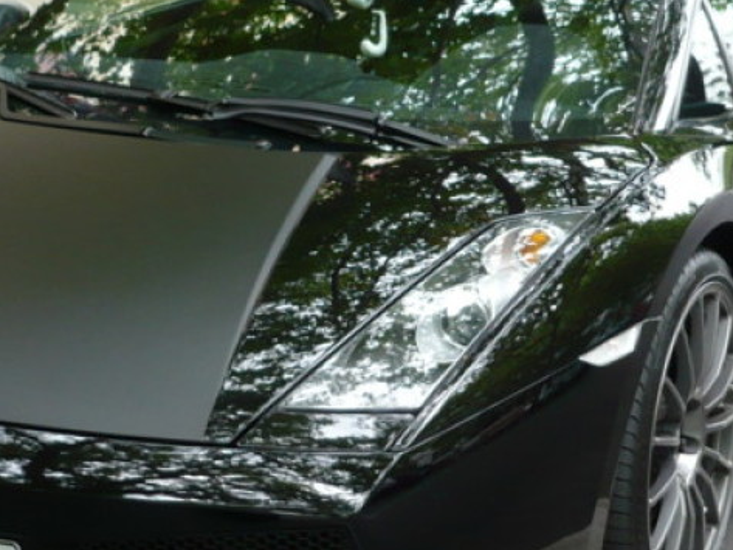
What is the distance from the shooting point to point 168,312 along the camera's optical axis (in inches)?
134

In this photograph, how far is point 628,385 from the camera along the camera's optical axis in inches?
138

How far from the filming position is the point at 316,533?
3.11 meters

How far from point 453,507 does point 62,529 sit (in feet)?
1.93

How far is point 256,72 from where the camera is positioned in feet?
13.8

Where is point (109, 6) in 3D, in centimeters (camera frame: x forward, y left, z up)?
(455, 56, 58)

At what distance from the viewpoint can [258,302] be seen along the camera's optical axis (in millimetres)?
3407

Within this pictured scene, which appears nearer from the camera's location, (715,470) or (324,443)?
(324,443)

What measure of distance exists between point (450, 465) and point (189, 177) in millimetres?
855

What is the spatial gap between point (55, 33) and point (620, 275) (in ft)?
5.02

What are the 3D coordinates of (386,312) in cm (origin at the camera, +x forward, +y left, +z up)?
(337, -3, -6)

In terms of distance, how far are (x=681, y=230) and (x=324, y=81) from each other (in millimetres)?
808

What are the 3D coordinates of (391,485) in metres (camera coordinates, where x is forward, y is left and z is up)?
(3.13, -0.04, -0.31)

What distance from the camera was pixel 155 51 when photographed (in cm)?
433

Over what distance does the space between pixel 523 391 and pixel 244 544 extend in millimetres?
506

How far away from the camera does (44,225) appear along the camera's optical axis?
3.63 m

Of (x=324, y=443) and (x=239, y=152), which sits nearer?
(x=324, y=443)

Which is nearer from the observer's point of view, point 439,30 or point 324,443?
point 324,443

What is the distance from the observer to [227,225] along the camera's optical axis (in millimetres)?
3597

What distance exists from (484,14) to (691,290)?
0.81 m

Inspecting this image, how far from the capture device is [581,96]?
4.07 metres
